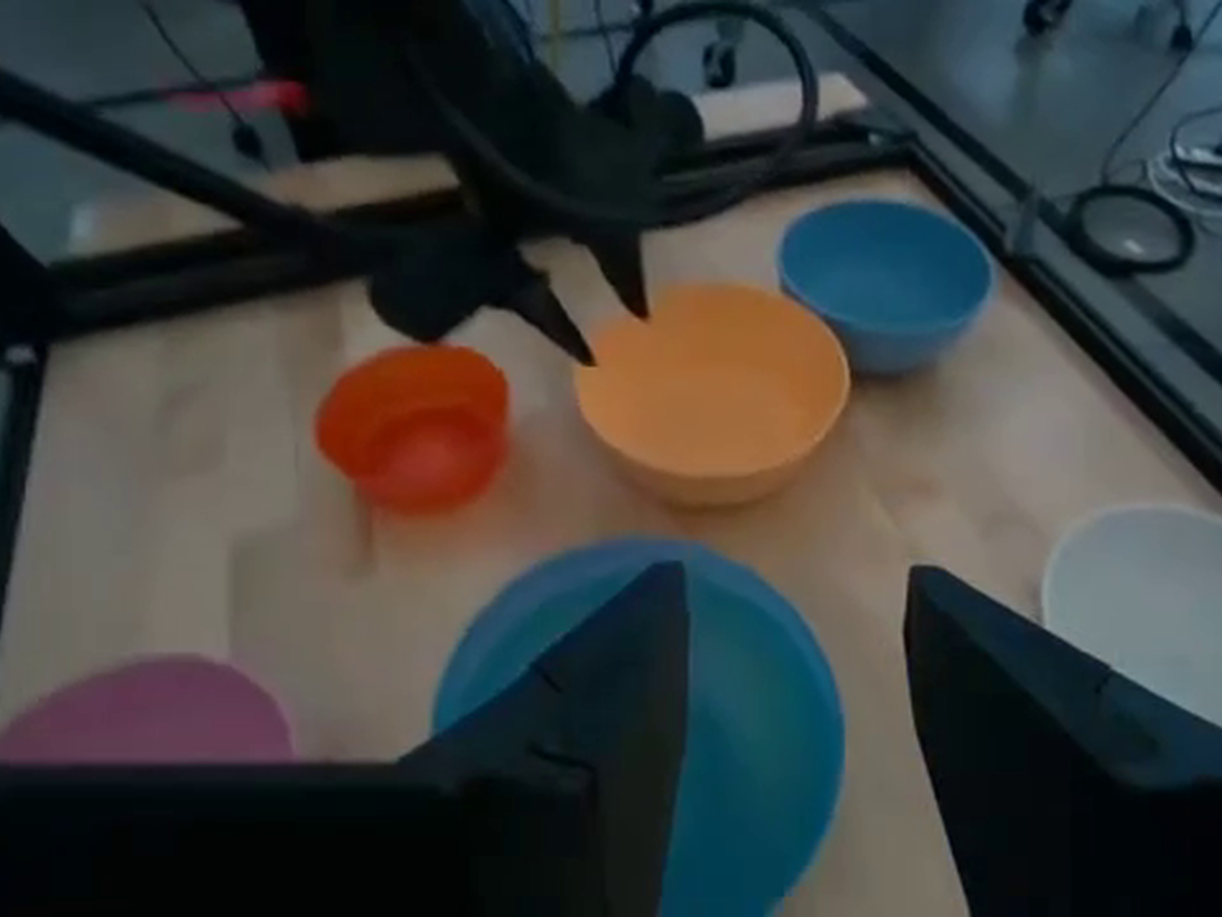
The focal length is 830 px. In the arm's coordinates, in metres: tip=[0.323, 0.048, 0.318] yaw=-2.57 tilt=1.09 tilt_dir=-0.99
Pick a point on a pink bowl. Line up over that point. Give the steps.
Pink bowl: pixel (131, 714)
Going straight down, the gripper lands: below the image
Gap right in the image ≈ -0.282 m
Gap up in the image ≈ 0.107 m
Image right, in the arm's axes = (cos(yaw), sin(yaw)) = (cos(-2.57), sin(-2.57)) = (-0.841, -0.541)
Image up, in the arm's axes = (-sin(yaw), cos(yaw)) = (0.541, -0.841)
Move = gap right * image right + gap up * image up = -0.282 * (-0.841, -0.541) + 0.107 * (0.541, -0.841) = (0.295, 0.063) m
Target = tip + move = (0.323, 0.048) + (0.295, 0.063) = (0.618, 0.111) m
Length of the move = sqrt(0.295^2 + 0.063^2) = 0.302 m
Lined up before moving (within 0.02 m)? 0.302 >= 0.02, so no
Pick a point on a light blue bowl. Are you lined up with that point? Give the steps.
Light blue bowl: pixel (729, 689)
Going straight down, the gripper lands: below the image
Gap right in the image ≈ -0.005 m
Gap up in the image ≈ 0.112 m
Image right, in the arm's axes = (cos(yaw), sin(yaw)) = (cos(-2.57), sin(-2.57)) = (-0.841, -0.541)
Image up, in the arm's axes = (-sin(yaw), cos(yaw)) = (0.541, -0.841)
Move = gap right * image right + gap up * image up = -0.005 * (-0.841, -0.541) + 0.112 * (0.541, -0.841) = (0.065, -0.091) m
Target = tip + move = (0.323, 0.048) + (0.065, -0.091) = (0.388, -0.043) m
Length of the move = sqrt(0.065^2 + (-0.091)^2) = 0.112 m
Lined up (within 0.02 m)? 0.112 >= 0.02, so no
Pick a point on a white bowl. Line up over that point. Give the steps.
White bowl: pixel (1205, 627)
Going straight down, the gripper lands: below the image
Gap right in the image ≈ 0.256 m
Gap up in the image ≈ 0.174 m
Image right, in the arm's axes = (cos(yaw), sin(yaw)) = (cos(-2.57), sin(-2.57)) = (-0.841, -0.541)
Image up, in the arm's axes = (-sin(yaw), cos(yaw)) = (0.541, -0.841)
Move = gap right * image right + gap up * image up = 0.256 * (-0.841, -0.541) + 0.174 * (0.541, -0.841) = (-0.121, -0.285) m
Target = tip + move = (0.323, 0.048) + (-0.121, -0.285) = (0.202, -0.237) m
Length of the move = sqrt((-0.121)^2 + (-0.285)^2) = 0.310 m
Lined up before moving (within 0.02 m)? 0.310 >= 0.02, so no
